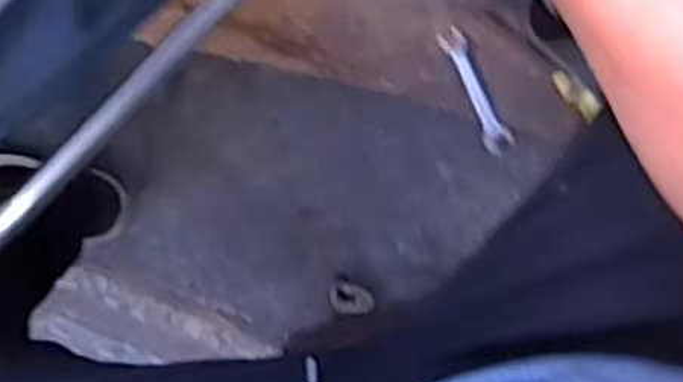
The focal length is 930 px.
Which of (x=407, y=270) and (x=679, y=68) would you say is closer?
(x=679, y=68)

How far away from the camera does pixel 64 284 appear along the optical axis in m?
1.053

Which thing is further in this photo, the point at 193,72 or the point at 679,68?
the point at 193,72

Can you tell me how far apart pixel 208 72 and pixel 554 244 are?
1.839 feet

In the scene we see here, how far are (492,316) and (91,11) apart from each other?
0.327m

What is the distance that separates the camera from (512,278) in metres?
0.571

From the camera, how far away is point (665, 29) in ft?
1.322

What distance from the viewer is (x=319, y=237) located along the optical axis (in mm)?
1026

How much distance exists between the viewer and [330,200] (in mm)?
1022

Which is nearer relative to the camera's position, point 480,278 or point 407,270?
point 480,278

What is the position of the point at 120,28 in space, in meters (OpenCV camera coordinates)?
(-0.154, -0.114, 0.653)

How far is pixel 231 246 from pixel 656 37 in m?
0.701

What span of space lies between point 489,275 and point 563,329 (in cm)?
5.6

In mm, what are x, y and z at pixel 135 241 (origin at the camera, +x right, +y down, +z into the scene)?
(-231, 57, 1047)

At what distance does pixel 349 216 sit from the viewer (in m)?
1.025

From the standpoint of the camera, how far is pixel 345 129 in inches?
40.16

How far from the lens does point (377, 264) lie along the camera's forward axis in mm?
1029

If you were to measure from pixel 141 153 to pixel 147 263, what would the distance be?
12.4 centimetres

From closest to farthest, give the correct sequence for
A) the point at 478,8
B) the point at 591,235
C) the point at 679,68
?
the point at 679,68, the point at 591,235, the point at 478,8

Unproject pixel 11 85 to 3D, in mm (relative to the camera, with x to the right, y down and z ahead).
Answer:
(-201, -64, 570)

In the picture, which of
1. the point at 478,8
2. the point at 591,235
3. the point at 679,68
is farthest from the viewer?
the point at 478,8

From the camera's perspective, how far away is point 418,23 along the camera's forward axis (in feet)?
3.271

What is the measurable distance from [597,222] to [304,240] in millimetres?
521
